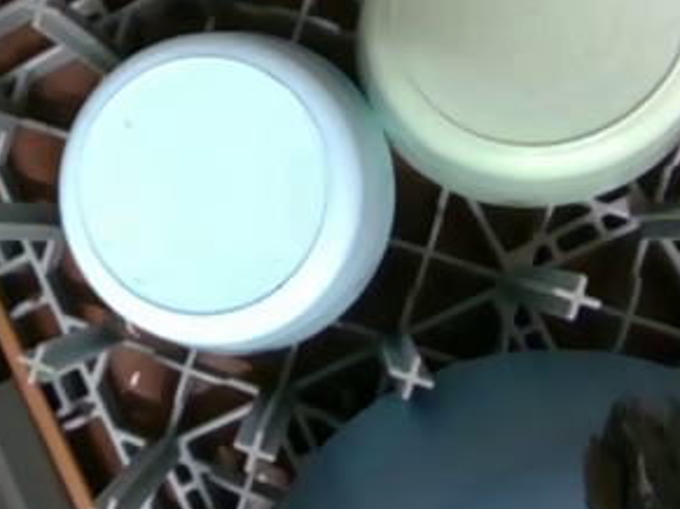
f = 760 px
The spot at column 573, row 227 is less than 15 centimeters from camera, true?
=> no
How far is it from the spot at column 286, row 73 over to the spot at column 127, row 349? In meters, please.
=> roughly 0.153 meters
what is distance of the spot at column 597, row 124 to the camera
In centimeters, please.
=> roughly 22.5 centimeters
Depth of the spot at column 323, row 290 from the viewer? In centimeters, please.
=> roughly 23.2 centimeters
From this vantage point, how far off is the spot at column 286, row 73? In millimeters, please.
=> roughly 228 millimeters
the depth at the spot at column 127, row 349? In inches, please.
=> roughly 12.6 inches
